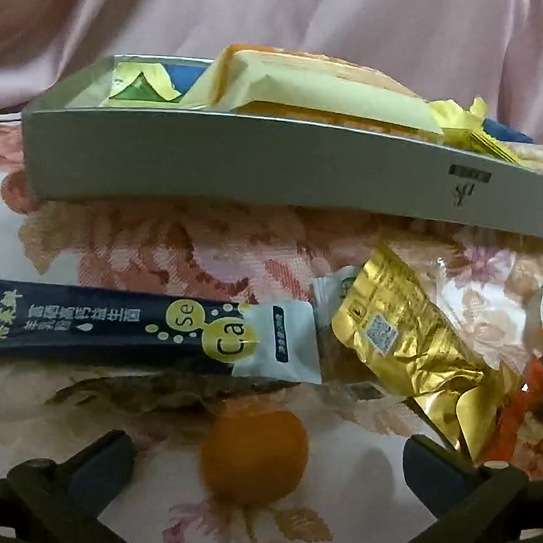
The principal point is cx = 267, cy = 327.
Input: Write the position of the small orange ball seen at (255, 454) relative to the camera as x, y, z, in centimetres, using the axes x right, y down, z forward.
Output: (-0.4, 3.8, 13.9)
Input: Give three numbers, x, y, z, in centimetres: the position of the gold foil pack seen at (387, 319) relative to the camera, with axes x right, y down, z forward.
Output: (4.6, -0.5, 17.4)
